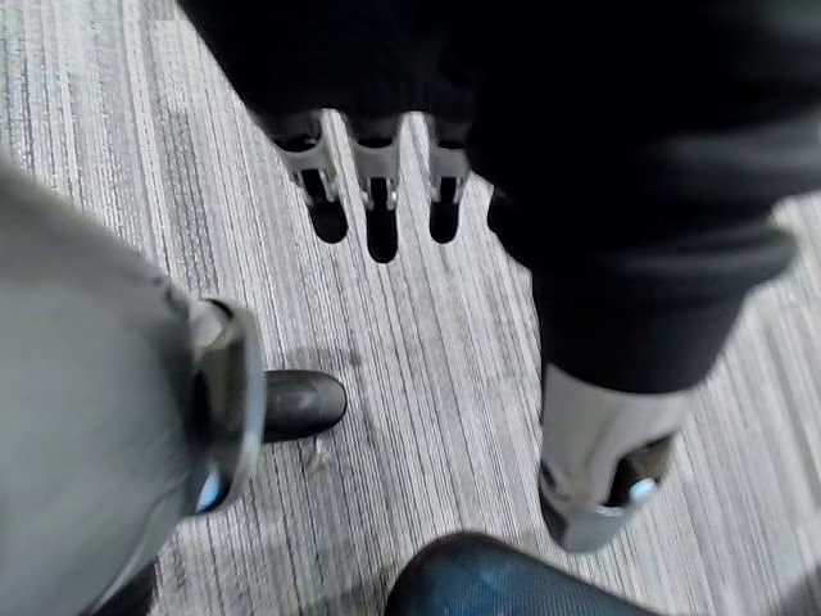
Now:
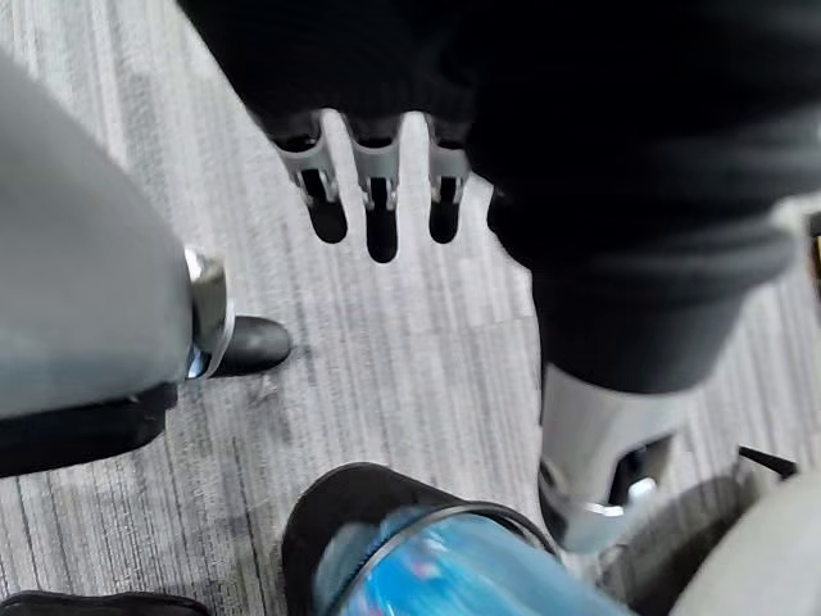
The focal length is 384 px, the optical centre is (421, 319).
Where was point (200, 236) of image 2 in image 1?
[246, 281]
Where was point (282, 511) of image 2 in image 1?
[340, 608]
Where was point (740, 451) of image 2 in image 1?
out of view
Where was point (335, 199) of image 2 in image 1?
on the gripper
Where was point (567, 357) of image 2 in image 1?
on the gripper
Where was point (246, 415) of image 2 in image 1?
[298, 487]
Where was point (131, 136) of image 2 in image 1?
[169, 178]
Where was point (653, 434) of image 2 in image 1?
on the gripper
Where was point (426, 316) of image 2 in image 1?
[497, 356]
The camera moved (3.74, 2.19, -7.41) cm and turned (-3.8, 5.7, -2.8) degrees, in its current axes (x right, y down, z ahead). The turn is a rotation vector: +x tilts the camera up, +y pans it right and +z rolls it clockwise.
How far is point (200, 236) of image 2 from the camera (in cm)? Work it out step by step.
Same point in image 1: (246, 281)
Lens distortion: small
With the camera's turn undone = (246, 281) rotated by (3.8, -5.7, 2.8) degrees = (198, 242)
Shift in y = 242 - 236 = 6 px, too small to triangulate
Depth by eye ≈ 44.6 cm
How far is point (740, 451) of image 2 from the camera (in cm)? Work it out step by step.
Same point in image 1: out of view, so can't triangulate
Depth by eye ≈ 86.2 cm
